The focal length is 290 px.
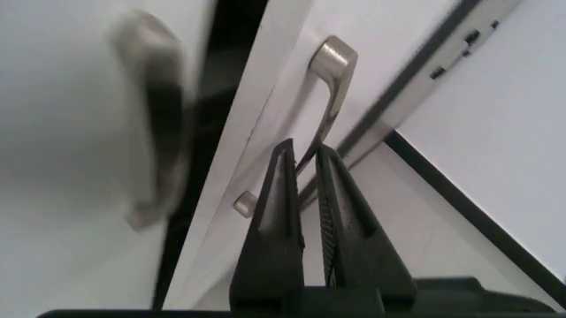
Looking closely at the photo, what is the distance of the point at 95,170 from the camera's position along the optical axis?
0.335 feet

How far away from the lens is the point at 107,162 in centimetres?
10.4
